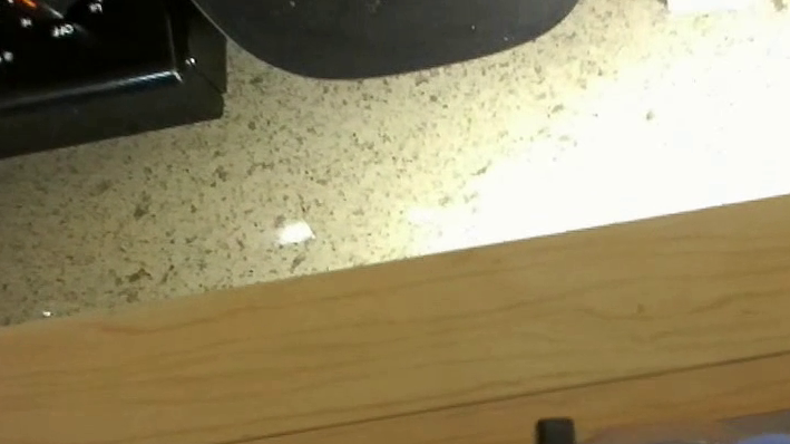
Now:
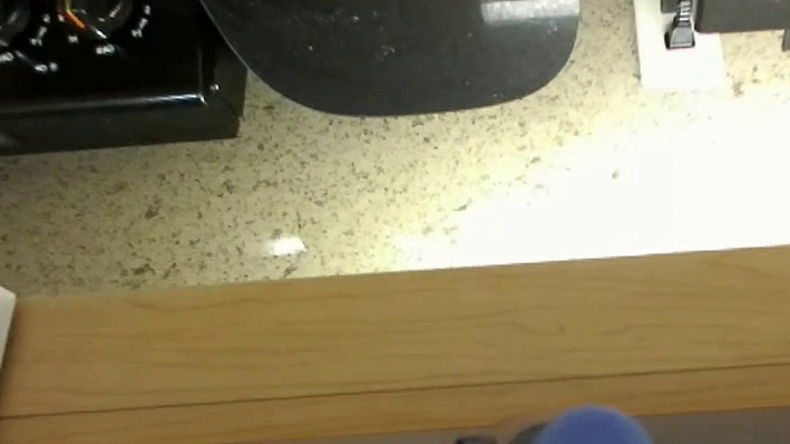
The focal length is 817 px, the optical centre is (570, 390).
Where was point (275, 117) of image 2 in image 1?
[264, 91]
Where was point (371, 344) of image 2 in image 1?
[402, 351]
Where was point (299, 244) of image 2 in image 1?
[305, 231]
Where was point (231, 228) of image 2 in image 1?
[229, 219]
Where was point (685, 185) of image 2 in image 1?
[731, 120]
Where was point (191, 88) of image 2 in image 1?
[163, 65]
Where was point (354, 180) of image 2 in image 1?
[358, 152]
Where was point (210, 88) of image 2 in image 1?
[184, 63]
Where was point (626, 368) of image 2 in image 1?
[732, 353]
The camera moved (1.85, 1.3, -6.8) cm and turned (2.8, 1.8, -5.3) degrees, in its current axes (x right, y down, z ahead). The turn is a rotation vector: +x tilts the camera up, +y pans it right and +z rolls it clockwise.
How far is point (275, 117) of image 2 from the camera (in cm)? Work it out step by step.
Match in image 1: (264, 91)
Lens distortion: small
Without the rotation = (264, 91) rotated by (-2.8, -1.8, 5.3) degrees = (267, 104)
Disparity in y = 104 − 117 = -13 px
Pixels from centre = 104 − 390 = -286 px
Depth = (focal length × move down − pixels from centre × move ahead) / disparity = (817 × 1.3 − (-286) × (-6.8)) / (-13) = (1062.1 − 1944.8) / (-13) = -882.7 / (-13) = 67.9 cm
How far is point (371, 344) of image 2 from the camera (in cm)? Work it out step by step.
Match in image 1: (402, 351)
Lens distortion: small
Without the rotation = (402, 351) rotated by (-2.8, -1.8, 5.3) degrees = (378, 374)
Disparity in y = 374 − 344 = 30 px
Pixels from centre = 374 − 390 = -16 px
Depth = (focal length × move down − pixels from centre × move ahead) / disparity = (817 × 1.3 − (-16) × (-6.8)) / 30 = (1062.1 − 108.8) / 30 = 953.3 / 30 = 31.8 cm
